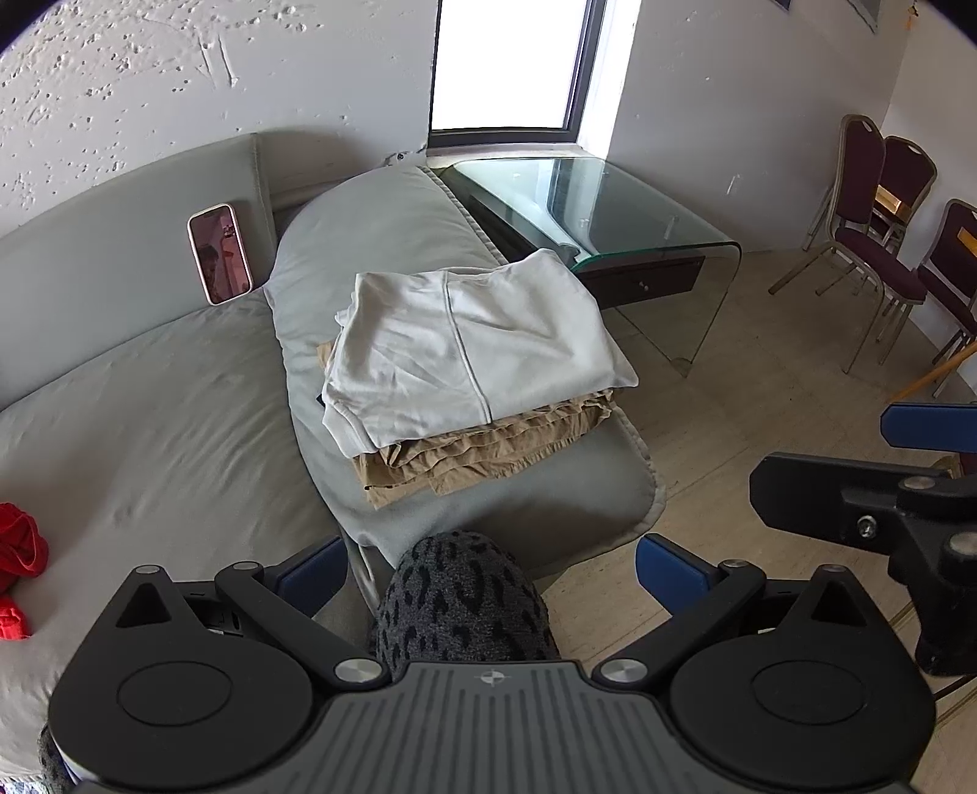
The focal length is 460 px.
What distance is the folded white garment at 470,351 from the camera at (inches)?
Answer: Estimated at 16.2 in.
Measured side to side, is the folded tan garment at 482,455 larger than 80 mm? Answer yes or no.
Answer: no
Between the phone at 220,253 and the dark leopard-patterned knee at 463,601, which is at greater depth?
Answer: The phone, I'd say.
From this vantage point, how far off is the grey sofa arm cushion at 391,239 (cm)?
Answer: Maybe 58.2 cm.
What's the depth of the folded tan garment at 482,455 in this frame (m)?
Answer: I'd say 0.383 m.
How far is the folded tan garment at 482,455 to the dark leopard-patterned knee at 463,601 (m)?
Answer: Around 0.129 m.
